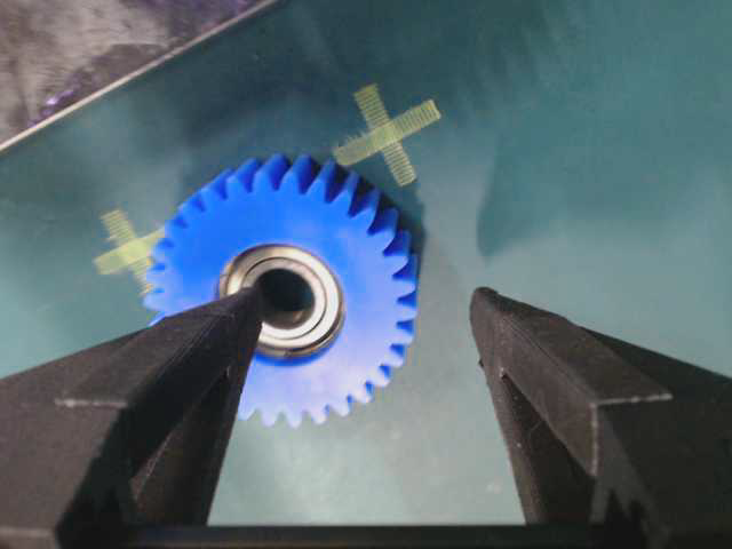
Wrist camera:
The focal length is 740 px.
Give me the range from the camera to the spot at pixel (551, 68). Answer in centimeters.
16.4
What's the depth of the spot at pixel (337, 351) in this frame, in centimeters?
17.3
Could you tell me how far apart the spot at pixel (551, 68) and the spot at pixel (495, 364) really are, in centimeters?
6.8
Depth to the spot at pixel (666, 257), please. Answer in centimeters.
17.8
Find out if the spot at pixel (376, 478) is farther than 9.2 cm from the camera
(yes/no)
Yes
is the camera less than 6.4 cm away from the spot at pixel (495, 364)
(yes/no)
No
